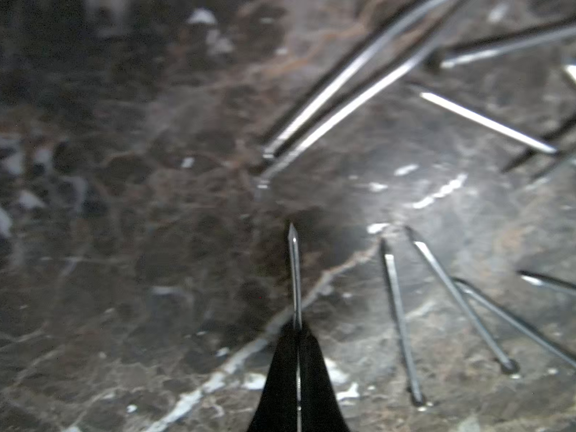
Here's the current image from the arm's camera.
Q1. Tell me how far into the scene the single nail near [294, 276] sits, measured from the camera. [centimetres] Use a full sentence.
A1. Looking through the camera, the single nail near [294, 276] is about 8.6 cm away.

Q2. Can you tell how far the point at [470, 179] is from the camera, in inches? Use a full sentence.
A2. The point at [470, 179] appears at a camera distance of 2.8 in.

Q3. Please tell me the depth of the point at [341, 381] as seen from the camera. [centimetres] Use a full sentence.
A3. The point at [341, 381] appears at a camera distance of 10.3 cm.

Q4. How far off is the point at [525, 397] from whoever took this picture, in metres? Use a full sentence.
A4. The camera sees the point at [525, 397] at a depth of 0.102 m.

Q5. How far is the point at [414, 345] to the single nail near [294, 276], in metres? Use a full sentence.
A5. The segment joining the point at [414, 345] and the single nail near [294, 276] has a length of 0.057 m.

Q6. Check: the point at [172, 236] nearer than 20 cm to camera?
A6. Yes

